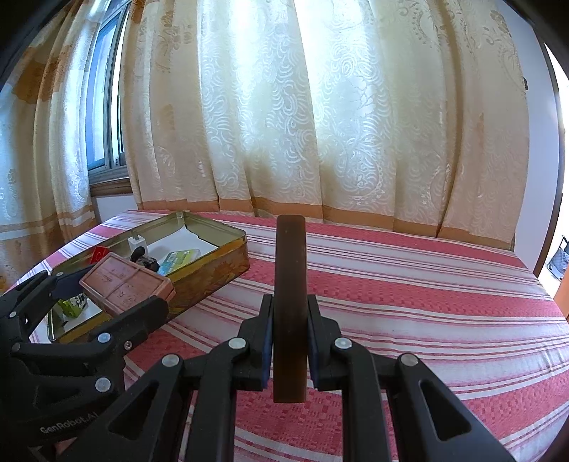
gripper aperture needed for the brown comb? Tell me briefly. About 1.6 centimetres, judging by the image.
